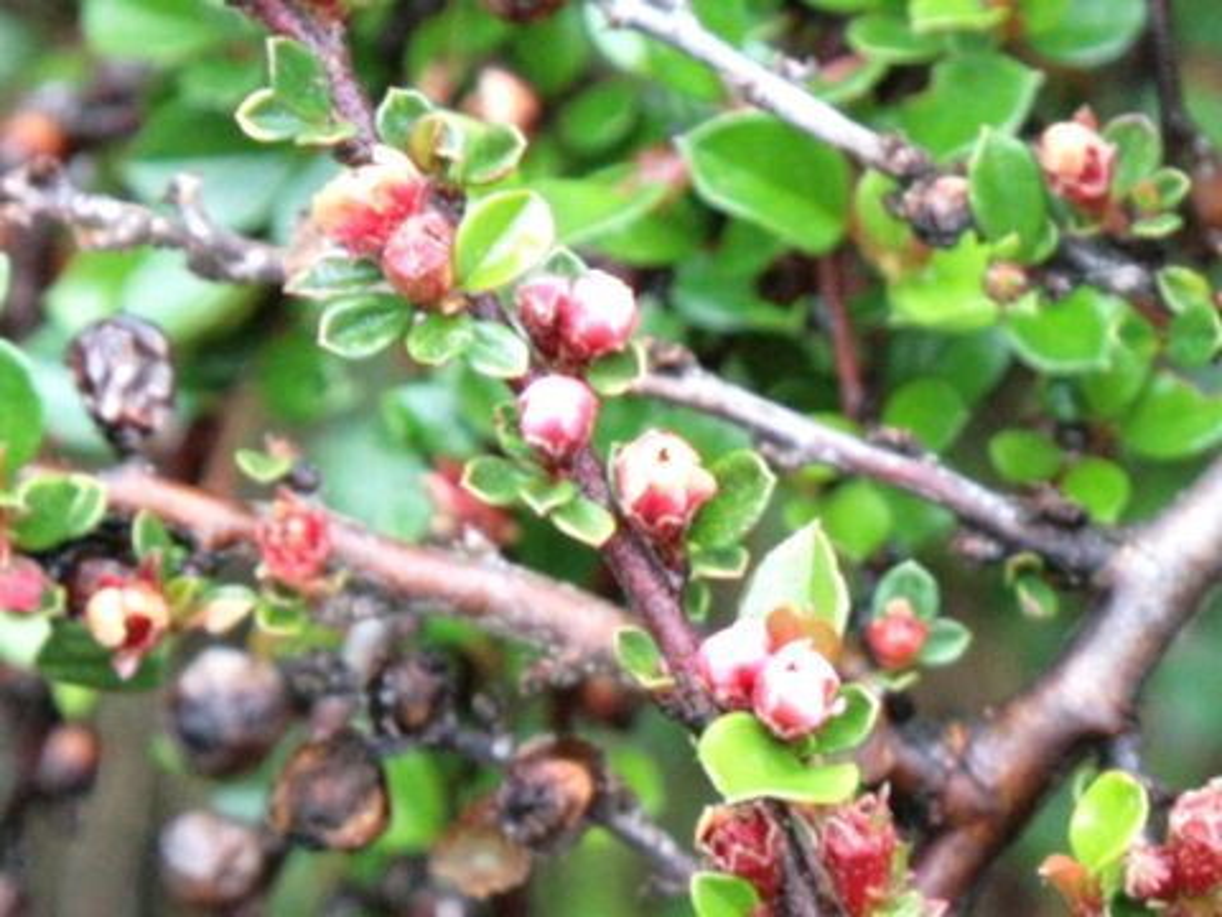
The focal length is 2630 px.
the brown seed capsule located at (126, 378) range from camera: 16 cm
the pink flower bud located at (370, 202) z distance from camera: 13 cm
the brown seed capsule located at (126, 378) distance from the green leaf located at (770, 177): 4 cm
point (851, 385) depth beyond the flower cluster located at (390, 225): 4 cm
foreground pick, point (278, 566) vs point (423, 47): point (278, 566)
Euclidean distance the pink flower bud located at (370, 202) to point (851, 385): 5 cm
line length the flower cluster located at (390, 225) to point (1050, 314): 5 cm
